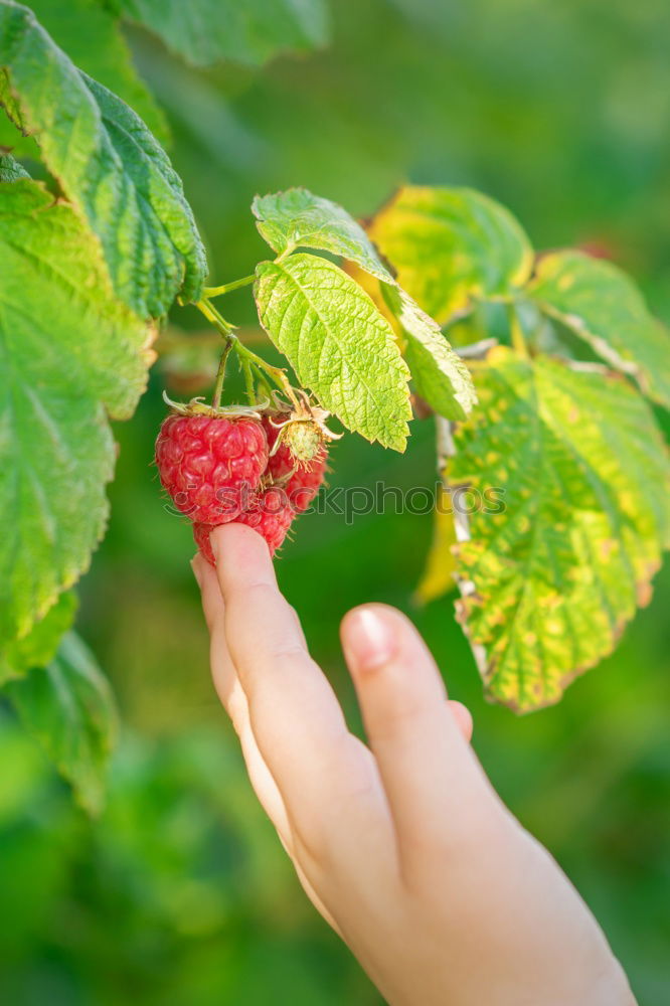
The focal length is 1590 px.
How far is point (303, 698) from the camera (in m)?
0.25
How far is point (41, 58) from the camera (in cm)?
24.3
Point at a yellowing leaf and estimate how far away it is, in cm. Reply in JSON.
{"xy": [451, 247], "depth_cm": 36.1}
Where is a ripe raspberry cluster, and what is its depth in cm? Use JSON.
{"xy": [240, 470], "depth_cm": 27.5}
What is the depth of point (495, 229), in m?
0.37
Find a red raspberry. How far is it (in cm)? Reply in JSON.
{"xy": [211, 464], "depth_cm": 27.1}
